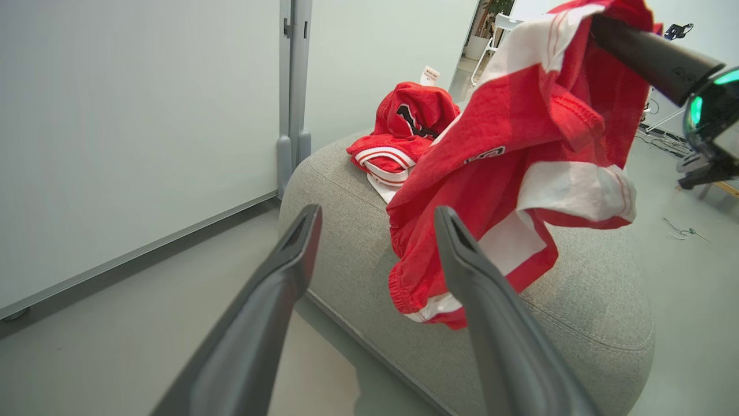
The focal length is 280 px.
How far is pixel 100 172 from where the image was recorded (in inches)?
17.56

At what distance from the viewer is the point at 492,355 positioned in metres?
0.058

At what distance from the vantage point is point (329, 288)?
1.504 feet

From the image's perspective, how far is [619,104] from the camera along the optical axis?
0.170 metres

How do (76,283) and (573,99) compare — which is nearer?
(573,99)

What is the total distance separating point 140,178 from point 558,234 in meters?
0.691

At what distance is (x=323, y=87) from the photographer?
76.6 cm

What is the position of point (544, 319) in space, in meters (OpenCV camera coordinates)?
(0.186, 0.131, 0.297)

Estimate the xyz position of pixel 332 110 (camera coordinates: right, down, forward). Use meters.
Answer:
(-0.115, -0.264, 0.838)

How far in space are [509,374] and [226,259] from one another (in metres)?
0.728

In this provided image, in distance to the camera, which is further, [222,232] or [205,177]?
[222,232]

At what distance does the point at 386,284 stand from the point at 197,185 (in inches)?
18.90

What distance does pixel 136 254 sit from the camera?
56.0 centimetres

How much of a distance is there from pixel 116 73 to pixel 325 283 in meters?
0.459

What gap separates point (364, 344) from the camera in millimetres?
466

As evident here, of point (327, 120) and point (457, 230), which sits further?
point (327, 120)

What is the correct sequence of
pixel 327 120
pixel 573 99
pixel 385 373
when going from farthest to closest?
pixel 327 120, pixel 385 373, pixel 573 99

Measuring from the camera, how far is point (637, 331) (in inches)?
11.17

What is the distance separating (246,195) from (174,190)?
0.182 meters

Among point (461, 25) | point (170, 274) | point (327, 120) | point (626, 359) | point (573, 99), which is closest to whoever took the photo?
point (573, 99)

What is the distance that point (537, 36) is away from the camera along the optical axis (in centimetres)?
14.4

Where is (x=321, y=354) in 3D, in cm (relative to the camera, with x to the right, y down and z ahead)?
(-9.5, 30.0, 53.4)

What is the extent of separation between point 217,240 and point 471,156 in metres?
0.709
